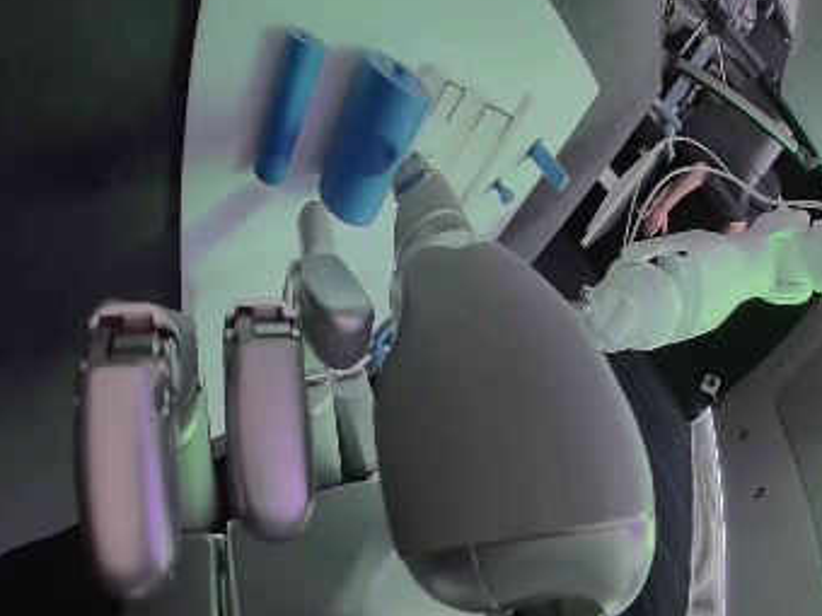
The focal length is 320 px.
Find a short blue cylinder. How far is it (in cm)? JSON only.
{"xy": [388, 107], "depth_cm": 11.4}
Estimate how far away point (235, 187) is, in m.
0.13
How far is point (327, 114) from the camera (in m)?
0.13
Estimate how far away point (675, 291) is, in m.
0.29
